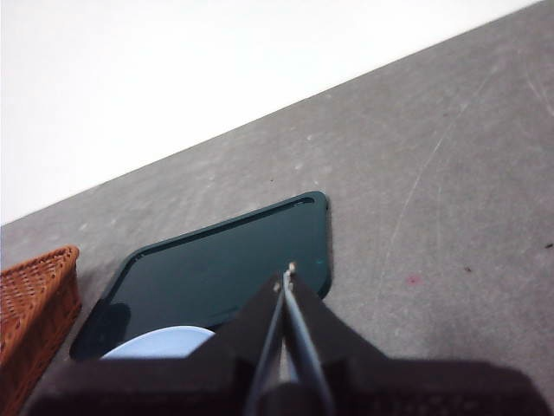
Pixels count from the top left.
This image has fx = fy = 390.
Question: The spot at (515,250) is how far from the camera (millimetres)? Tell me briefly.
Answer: Roughly 264mm.

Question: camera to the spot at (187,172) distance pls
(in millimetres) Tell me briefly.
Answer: Close to 675mm.

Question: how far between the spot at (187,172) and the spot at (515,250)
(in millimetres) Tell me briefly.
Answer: Approximately 530mm.

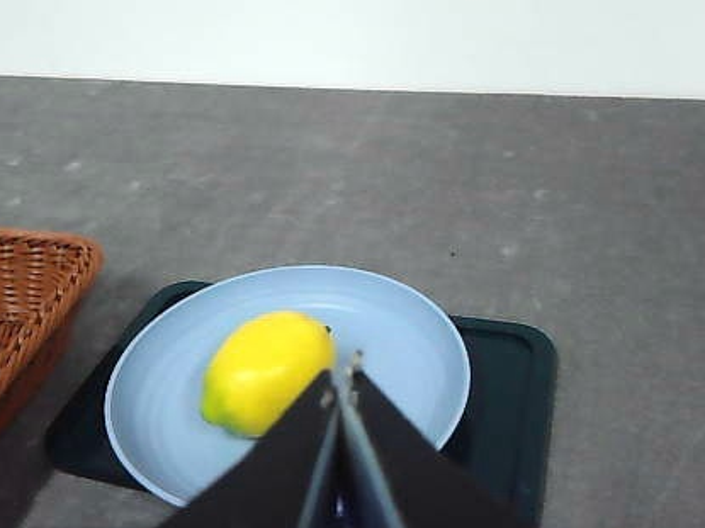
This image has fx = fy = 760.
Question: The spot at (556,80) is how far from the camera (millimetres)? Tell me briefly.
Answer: Roughly 735mm.

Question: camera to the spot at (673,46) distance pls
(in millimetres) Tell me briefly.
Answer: Close to 692mm.

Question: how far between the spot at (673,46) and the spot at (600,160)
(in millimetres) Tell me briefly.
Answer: Approximately 148mm.

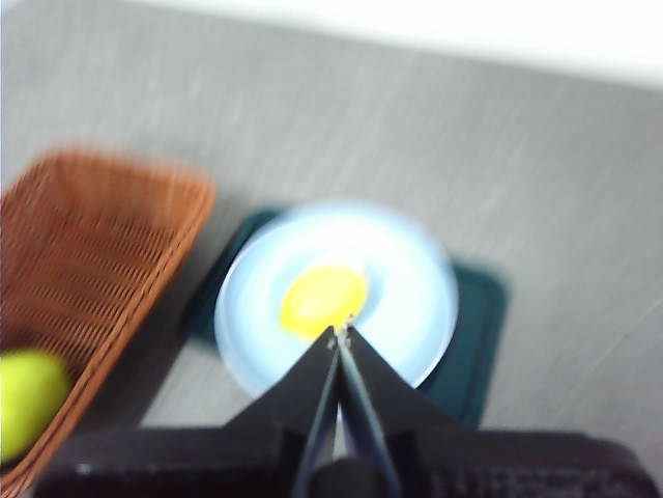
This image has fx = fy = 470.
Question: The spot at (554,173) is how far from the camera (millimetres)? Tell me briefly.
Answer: Roughly 509mm.

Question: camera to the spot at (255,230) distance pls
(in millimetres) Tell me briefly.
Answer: Close to 469mm.

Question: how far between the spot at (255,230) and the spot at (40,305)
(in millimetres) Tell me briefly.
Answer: Approximately 200mm.

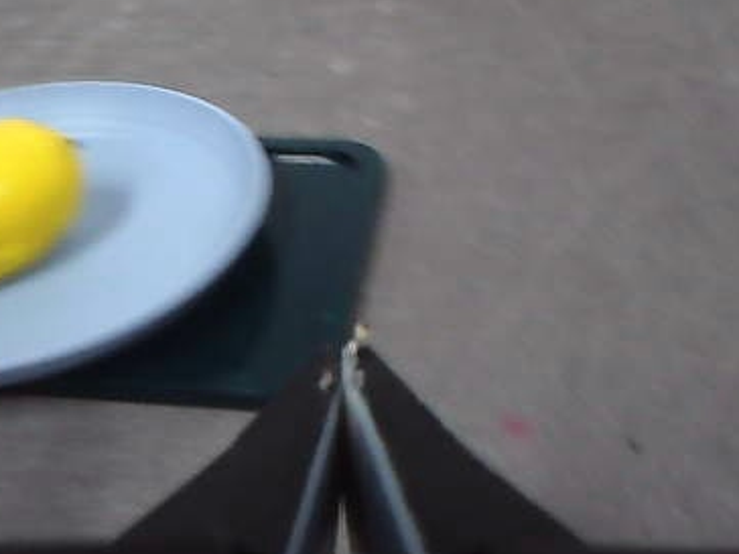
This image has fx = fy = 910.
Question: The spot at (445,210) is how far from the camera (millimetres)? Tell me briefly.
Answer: Roughly 399mm.

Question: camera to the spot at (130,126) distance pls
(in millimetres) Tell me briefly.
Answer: Close to 424mm.

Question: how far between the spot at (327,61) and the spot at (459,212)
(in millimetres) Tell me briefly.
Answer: Approximately 156mm.

